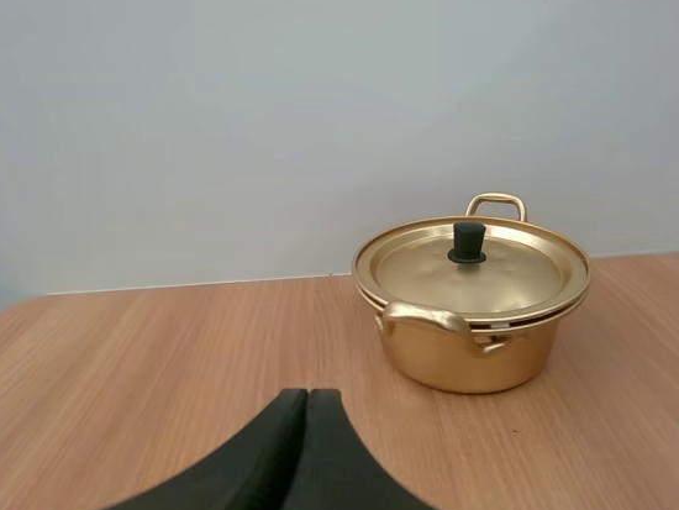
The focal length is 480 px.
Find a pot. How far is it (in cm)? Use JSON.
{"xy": [470, 317], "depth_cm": 28.8}
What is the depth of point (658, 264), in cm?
49.5
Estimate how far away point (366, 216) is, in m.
0.48
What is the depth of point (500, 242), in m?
0.39
